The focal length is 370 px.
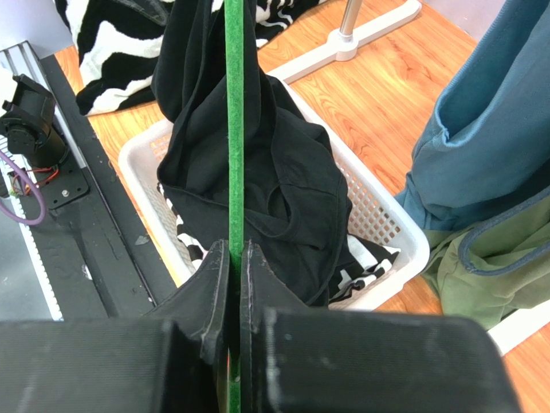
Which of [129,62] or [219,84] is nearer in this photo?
[219,84]

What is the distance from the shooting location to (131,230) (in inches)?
21.72

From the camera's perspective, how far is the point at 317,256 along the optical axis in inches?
14.17

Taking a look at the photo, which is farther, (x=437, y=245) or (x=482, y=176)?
(x=437, y=245)

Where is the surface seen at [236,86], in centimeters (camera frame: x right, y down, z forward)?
(-1.1, -3.2, 9.9)

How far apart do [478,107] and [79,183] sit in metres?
0.539

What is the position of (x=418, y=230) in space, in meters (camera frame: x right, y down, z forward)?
(0.165, 0.028, 0.449)

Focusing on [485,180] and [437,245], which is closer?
[485,180]

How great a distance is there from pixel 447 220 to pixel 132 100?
53.8cm

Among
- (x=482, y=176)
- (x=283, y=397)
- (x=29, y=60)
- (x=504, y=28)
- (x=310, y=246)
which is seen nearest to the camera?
(x=283, y=397)

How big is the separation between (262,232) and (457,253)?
0.204 m

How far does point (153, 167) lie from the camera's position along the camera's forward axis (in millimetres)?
518

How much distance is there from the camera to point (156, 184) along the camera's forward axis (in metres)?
0.520

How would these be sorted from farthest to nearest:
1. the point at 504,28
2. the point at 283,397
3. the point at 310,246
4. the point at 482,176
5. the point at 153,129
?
the point at 153,129, the point at 482,176, the point at 310,246, the point at 504,28, the point at 283,397

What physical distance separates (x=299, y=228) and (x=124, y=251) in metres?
0.303

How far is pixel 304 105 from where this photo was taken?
1.713 feet

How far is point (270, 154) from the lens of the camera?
0.404 m

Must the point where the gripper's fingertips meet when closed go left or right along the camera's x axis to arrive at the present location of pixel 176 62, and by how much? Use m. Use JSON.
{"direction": "left", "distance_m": 0.075}

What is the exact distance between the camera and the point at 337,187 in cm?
38.8

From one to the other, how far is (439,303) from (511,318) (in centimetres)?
8.2

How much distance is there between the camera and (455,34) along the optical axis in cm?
75.2

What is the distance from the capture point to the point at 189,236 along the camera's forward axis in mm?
431

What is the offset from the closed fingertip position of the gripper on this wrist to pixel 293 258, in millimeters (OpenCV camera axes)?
(34, 33, 210)

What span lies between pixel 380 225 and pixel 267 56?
41.2cm

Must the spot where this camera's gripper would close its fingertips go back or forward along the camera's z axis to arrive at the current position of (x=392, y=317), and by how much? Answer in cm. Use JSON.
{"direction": "back", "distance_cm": 11.3}

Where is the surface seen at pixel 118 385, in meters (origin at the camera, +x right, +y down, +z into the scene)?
(-0.013, 0.015, 0.029)

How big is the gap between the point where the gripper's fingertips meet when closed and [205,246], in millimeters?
240
